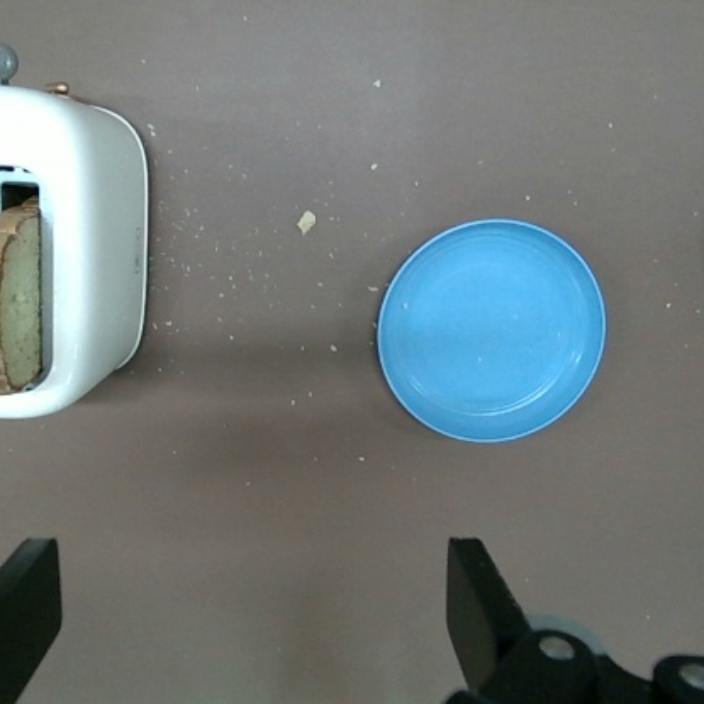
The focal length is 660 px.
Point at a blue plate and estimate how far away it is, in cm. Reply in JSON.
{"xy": [492, 309], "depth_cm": 58.4}
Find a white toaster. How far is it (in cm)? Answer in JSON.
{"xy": [11, 143], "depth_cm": 41.3}
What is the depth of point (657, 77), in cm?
55.2
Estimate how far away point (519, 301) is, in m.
0.582
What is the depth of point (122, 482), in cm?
62.4
